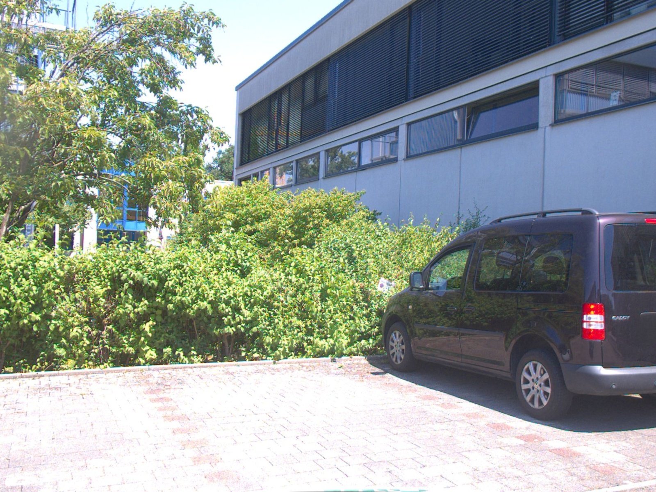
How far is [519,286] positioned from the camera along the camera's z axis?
21.2 ft

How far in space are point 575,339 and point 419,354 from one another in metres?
2.78

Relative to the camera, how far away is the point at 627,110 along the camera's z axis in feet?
36.8

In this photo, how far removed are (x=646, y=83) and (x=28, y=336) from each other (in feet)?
41.5

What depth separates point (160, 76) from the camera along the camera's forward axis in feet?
37.1

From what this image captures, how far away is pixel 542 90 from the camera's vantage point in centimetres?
1314

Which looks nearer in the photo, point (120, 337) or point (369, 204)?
point (120, 337)

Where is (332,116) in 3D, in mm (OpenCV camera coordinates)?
(169, -4338, 23250)

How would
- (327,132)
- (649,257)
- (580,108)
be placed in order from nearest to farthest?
(649,257) → (580,108) → (327,132)

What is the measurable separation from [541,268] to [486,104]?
32.1 ft

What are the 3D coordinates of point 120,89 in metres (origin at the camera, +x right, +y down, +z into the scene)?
(-3.71, -2.67, 11.90)

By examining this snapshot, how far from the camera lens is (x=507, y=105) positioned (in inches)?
591

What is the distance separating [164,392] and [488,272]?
142 inches

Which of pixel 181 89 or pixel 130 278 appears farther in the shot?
pixel 181 89

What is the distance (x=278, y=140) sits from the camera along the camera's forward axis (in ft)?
94.8

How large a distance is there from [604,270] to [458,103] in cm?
1083

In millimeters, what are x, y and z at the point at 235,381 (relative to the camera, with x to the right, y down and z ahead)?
(-1061, 1473, 7602)

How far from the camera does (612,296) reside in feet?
18.3

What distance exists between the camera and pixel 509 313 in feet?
21.1

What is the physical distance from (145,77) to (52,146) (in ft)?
6.52

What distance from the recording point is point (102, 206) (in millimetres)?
10722

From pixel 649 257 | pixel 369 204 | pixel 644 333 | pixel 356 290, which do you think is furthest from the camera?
pixel 369 204
